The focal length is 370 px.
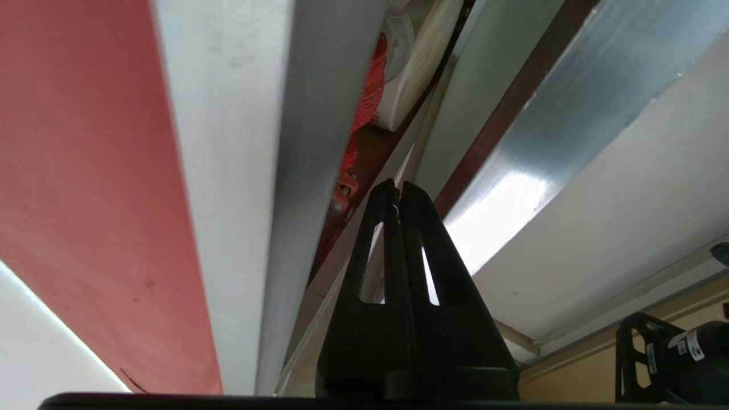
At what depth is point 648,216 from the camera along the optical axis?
77.4 cm

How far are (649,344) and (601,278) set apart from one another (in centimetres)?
52.5

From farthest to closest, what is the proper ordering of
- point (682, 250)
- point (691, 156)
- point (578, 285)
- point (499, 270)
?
point (499, 270) > point (578, 285) > point (682, 250) > point (691, 156)

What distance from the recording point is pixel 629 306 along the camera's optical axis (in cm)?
90.1

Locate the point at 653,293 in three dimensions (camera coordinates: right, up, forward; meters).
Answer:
(0.665, -0.201, 0.847)

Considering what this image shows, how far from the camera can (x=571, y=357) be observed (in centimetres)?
103.5

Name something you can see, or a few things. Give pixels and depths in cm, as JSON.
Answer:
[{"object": "white hose", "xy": [413, 74], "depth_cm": 47.8}]

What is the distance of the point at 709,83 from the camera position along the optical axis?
0.587 metres

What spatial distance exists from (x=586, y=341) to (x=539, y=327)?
0.559 feet

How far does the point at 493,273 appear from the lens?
3.647 feet

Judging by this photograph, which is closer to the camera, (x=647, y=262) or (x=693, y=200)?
(x=693, y=200)

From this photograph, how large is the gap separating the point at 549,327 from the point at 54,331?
120.8 centimetres

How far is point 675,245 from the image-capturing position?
78.3 cm

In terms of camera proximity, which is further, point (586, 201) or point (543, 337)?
point (543, 337)

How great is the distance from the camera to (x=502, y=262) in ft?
3.499

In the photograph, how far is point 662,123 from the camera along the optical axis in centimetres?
65.0

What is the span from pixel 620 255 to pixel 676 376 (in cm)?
50.6

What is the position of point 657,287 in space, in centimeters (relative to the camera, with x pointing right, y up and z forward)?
(66.8, -18.5, 84.0)
